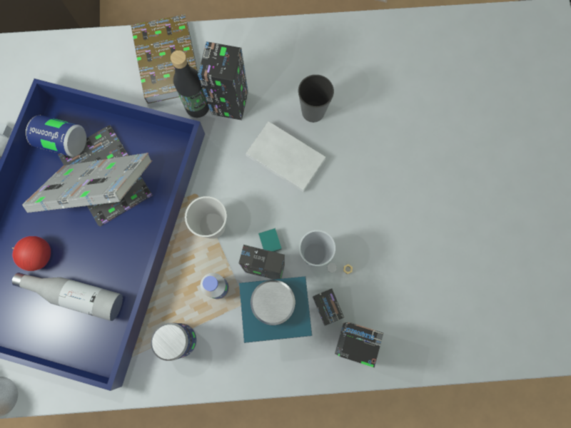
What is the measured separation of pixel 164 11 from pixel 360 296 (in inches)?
67.30

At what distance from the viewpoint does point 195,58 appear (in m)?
1.266

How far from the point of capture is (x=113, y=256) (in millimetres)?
1156

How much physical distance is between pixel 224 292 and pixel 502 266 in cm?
62.7

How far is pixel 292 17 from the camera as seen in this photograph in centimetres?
129.2

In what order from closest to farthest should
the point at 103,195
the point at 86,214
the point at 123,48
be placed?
the point at 103,195 → the point at 86,214 → the point at 123,48

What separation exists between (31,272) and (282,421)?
1129mm

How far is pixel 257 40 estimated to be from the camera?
127.8 centimetres

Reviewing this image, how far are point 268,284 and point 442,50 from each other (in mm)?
752

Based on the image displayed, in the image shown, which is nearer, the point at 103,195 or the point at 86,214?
the point at 103,195

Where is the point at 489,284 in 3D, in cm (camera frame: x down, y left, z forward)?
(15.8, -45.9, 114.8)

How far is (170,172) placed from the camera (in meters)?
1.199

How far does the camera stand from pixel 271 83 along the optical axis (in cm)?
125.2

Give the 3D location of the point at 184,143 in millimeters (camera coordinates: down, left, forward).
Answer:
(-169, 241, 1215)

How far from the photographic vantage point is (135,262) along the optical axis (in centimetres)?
115.3

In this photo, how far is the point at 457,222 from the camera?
3.866 ft

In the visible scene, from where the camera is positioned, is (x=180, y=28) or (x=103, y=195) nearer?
(x=103, y=195)
